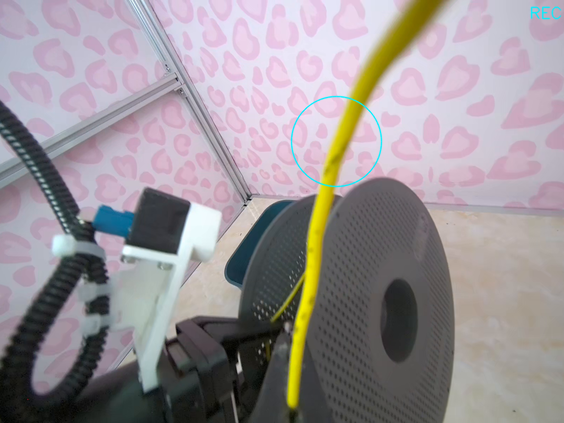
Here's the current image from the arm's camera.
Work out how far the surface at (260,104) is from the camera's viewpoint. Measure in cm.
61.6 centimeters

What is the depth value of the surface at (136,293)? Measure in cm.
13.0 centimeters

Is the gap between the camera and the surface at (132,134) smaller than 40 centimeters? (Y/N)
N

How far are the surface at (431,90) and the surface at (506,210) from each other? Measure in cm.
26.6 centimeters

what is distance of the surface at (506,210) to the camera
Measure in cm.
44.5 centimeters

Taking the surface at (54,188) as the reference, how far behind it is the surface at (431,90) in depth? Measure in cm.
28.6 centimeters

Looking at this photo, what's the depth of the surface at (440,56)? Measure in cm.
37.4 centimeters

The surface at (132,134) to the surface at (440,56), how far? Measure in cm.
67.5 centimeters

